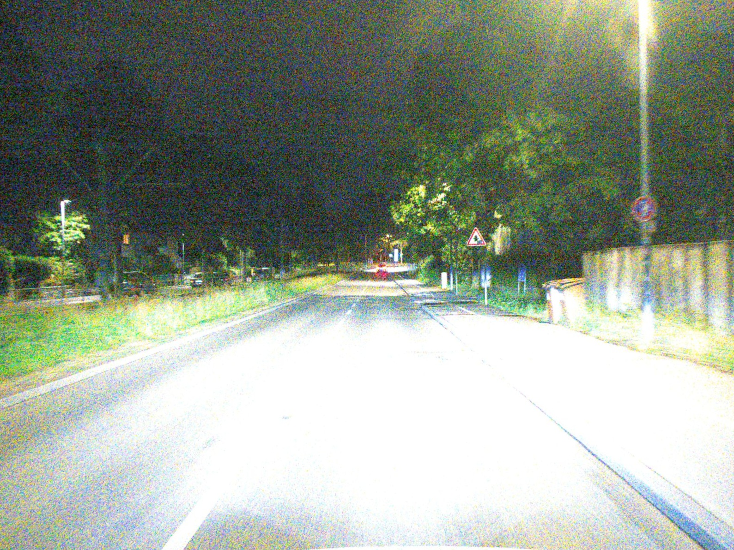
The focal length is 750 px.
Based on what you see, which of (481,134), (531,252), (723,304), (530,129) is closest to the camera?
(723,304)

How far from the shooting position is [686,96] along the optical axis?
73.9 ft

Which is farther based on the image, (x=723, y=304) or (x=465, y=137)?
(x=465, y=137)

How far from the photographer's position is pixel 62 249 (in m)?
52.8

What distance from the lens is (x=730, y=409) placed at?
7.32m

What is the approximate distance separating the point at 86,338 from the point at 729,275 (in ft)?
35.1

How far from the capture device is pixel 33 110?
26514mm

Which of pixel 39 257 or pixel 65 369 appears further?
pixel 39 257

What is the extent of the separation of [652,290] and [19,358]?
1015 cm

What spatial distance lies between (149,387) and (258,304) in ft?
67.8

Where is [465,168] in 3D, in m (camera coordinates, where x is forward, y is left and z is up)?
(25.04, -3.33, 3.43)

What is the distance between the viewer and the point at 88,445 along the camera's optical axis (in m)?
6.69

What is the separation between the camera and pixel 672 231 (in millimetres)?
23803

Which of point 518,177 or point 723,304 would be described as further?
point 518,177

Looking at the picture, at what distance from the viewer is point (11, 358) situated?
10.2 meters

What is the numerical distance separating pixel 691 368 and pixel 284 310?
22.4 meters

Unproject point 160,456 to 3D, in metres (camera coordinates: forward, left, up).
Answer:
(6.26, 1.72, -1.44)

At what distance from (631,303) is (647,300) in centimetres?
82

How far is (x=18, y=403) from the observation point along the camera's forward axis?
8.69 metres

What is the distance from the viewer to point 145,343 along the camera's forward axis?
48.2 ft

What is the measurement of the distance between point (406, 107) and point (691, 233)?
1169 cm

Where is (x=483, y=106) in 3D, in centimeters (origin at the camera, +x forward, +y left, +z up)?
(2421, -381, 524)

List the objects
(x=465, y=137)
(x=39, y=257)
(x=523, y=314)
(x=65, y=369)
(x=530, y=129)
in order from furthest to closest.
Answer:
(x=39, y=257) → (x=465, y=137) → (x=523, y=314) → (x=530, y=129) → (x=65, y=369)
